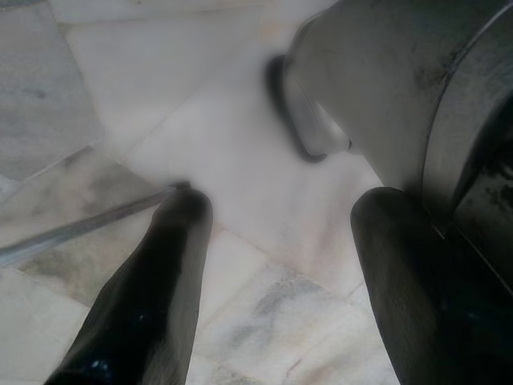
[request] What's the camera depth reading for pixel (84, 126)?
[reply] 538 mm
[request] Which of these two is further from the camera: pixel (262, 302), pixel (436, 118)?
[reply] Pixel (262, 302)
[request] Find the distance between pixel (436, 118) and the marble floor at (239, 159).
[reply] 501 mm
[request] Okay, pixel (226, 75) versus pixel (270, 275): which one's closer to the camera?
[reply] Pixel (226, 75)
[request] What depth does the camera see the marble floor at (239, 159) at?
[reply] 565 mm
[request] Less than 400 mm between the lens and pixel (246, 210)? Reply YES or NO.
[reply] NO
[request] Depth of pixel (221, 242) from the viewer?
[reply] 604 mm
